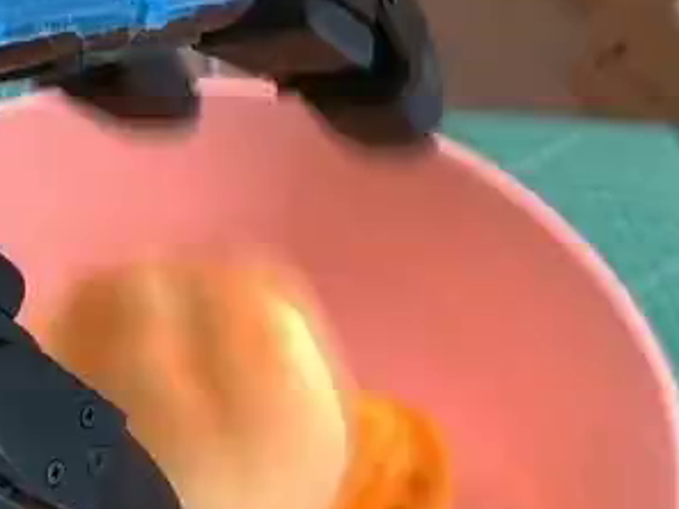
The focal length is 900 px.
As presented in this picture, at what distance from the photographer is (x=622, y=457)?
0.675 ft

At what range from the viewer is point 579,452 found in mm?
217

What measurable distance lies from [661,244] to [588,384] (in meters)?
0.207

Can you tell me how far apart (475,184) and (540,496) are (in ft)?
0.265

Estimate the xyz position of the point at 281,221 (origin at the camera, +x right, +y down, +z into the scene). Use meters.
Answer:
(-0.018, -0.010, 0.274)

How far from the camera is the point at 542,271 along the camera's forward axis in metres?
0.238

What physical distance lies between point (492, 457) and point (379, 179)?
3.21 inches

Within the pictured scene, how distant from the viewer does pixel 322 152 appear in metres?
0.266

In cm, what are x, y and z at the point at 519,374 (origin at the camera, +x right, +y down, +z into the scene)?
(4.5, 3.0, 24.1)

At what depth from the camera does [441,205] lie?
0.257 m

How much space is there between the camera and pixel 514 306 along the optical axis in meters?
0.244

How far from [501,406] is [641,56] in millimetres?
1664

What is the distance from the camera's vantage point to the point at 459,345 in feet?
0.841

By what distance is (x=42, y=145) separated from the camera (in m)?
0.239

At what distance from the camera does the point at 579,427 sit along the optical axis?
220 mm

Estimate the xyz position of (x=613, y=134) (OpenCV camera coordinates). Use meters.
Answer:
(0.140, -0.063, 0.477)
